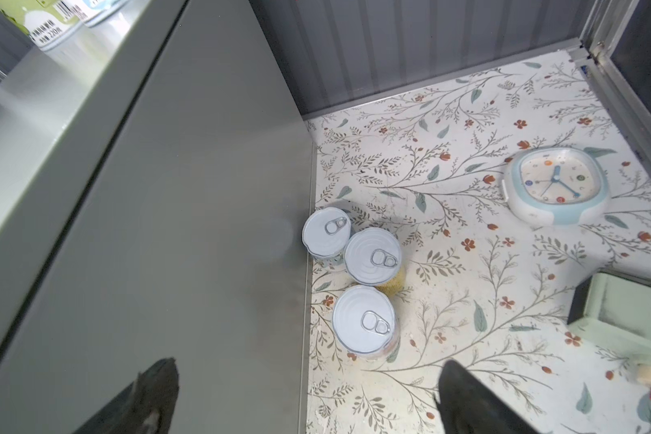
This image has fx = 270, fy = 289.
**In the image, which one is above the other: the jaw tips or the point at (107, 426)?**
the jaw tips

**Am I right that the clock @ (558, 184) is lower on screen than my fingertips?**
no

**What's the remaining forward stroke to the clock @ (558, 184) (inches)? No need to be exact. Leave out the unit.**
10

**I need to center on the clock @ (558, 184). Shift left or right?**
right

